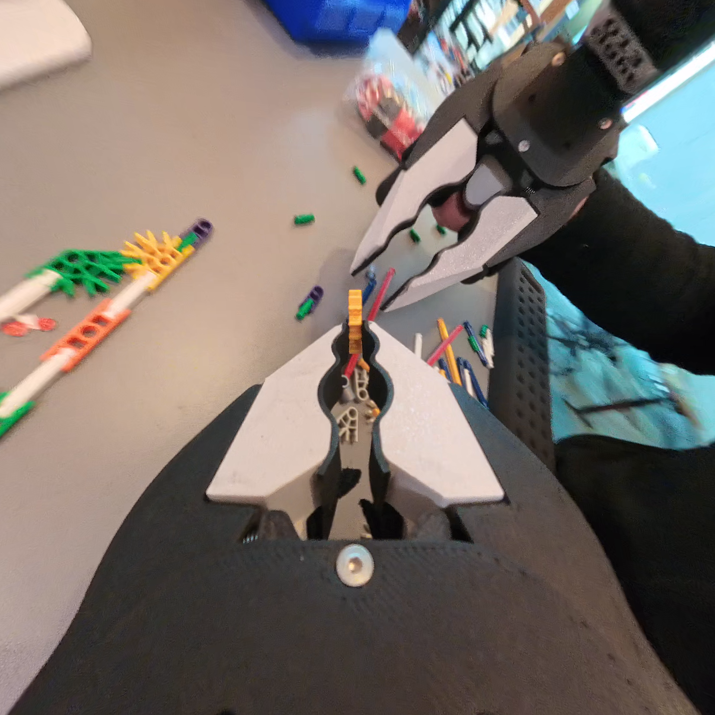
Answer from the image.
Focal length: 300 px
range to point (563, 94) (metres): 0.157
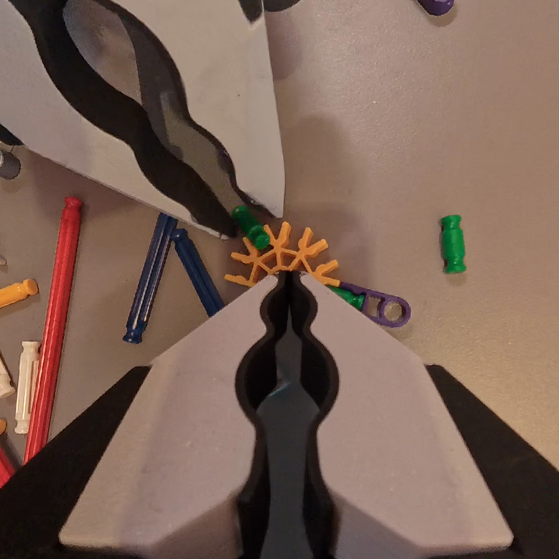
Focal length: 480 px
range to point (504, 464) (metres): 0.072
